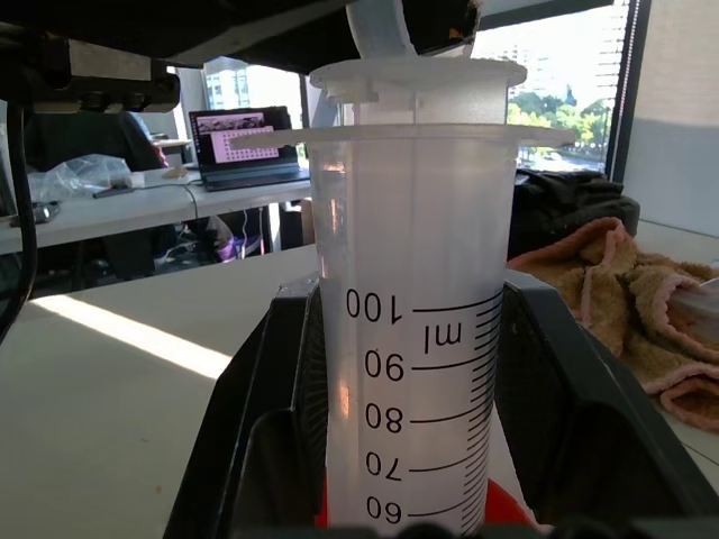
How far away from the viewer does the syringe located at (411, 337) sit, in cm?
About 7.6 cm.
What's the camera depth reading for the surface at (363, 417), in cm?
About 8.5 cm.
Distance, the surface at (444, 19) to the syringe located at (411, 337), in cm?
About 5.4 cm.
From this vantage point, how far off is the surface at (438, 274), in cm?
About 7.3 cm.
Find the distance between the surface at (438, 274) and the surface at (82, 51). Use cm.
About 8.9 cm.
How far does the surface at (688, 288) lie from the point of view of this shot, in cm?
About 34.5 cm.
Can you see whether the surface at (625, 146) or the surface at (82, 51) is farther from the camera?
The surface at (625, 146).
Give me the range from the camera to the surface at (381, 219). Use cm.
About 7.2 cm.
